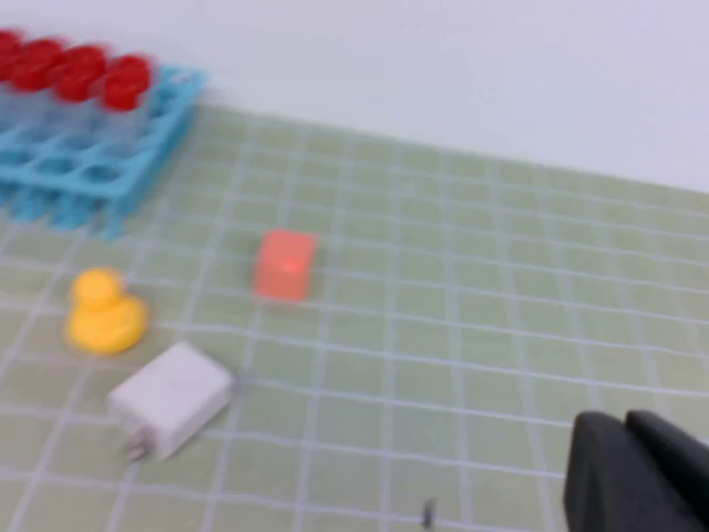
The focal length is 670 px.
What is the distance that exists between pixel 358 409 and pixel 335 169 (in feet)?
0.92

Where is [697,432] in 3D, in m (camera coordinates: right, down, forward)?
(0.246, 0.111, 0.473)

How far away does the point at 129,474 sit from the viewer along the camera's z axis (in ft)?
1.25

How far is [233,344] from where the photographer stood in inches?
18.34

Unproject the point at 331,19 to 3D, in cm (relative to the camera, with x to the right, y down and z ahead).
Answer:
(-1.3, -23.6, 62.3)

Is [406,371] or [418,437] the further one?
[406,371]

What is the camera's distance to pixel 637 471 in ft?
0.30

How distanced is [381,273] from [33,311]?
0.26 m

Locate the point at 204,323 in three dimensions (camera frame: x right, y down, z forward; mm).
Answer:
(-100, 35, 476)

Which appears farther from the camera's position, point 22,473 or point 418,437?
point 418,437

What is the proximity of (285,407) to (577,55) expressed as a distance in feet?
1.41

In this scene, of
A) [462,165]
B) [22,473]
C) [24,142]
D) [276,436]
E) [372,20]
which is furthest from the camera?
[462,165]

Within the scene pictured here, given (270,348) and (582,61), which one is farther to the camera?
(582,61)

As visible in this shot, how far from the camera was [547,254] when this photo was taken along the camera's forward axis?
0.60 metres

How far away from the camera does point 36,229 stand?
0.52 meters

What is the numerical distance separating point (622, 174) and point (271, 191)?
0.37 meters

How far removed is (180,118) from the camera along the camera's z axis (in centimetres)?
58.3

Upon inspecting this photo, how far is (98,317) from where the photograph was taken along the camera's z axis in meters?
0.43

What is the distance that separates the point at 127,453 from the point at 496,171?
1.504ft

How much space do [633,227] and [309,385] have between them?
1.241 ft

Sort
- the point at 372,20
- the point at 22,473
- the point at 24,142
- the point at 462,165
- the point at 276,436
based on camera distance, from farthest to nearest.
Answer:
the point at 462,165 → the point at 372,20 → the point at 24,142 → the point at 276,436 → the point at 22,473

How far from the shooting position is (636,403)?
0.48 meters

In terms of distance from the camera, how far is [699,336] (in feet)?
1.79
